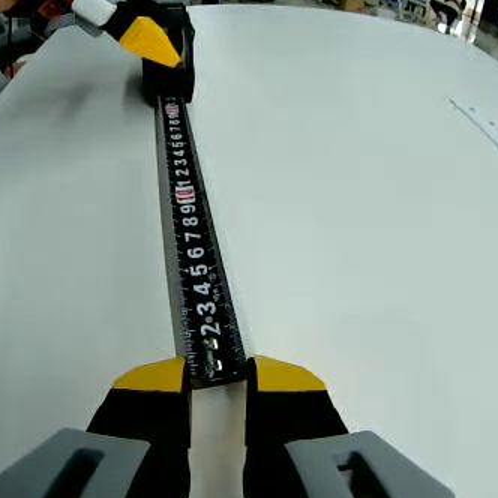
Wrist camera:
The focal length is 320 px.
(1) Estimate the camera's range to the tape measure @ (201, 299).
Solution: 13.4 cm.
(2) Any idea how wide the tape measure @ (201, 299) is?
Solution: 2.6 cm.
